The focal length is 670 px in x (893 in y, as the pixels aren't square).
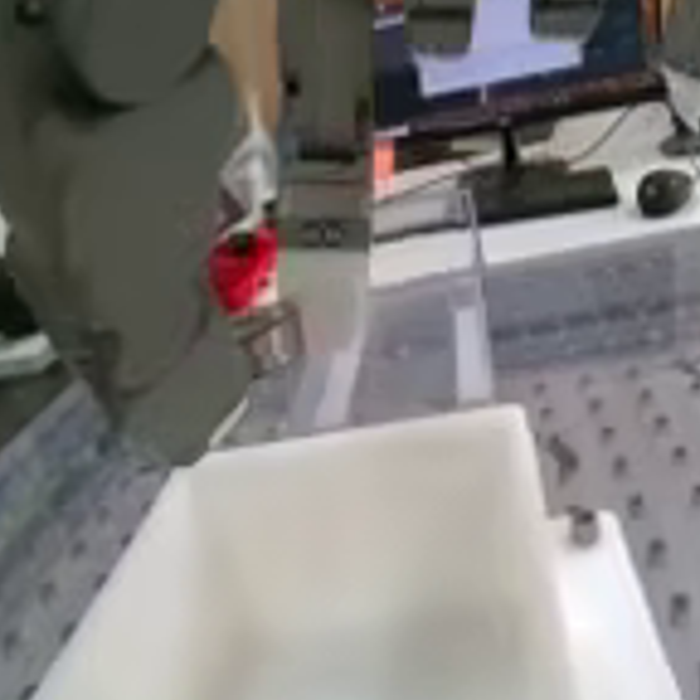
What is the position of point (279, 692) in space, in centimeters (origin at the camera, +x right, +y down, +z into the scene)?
(-2.1, 7.7, 21.0)

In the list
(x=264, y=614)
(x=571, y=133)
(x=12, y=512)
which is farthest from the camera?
(x=571, y=133)

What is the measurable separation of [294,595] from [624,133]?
4.016ft

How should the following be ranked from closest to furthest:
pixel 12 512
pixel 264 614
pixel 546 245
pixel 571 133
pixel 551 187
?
1. pixel 264 614
2. pixel 12 512
3. pixel 546 245
4. pixel 551 187
5. pixel 571 133

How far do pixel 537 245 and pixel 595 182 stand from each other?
0.703 feet

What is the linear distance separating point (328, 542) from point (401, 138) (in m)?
0.991

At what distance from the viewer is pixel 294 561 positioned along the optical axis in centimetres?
22.4

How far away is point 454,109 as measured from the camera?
111.2 cm

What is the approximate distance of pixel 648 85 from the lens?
1.017m

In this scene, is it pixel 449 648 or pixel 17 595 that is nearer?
pixel 449 648

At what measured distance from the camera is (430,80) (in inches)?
43.96

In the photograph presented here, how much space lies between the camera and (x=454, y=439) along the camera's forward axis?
0.673 feet

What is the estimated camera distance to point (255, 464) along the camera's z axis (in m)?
0.218

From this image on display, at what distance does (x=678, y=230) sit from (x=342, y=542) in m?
0.670

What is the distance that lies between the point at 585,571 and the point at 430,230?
0.983ft

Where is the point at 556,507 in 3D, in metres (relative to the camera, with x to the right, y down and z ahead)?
(0.081, 0.047, 0.259)

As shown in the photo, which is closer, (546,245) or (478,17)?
(546,245)

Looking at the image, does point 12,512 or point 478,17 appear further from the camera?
point 478,17

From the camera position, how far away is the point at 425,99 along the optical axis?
1.124 m

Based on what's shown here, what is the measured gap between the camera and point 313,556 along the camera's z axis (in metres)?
0.223

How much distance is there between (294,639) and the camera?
227 millimetres

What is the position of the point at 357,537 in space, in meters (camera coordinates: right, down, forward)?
(0.003, 0.045, 0.219)

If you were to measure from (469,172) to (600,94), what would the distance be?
0.858ft
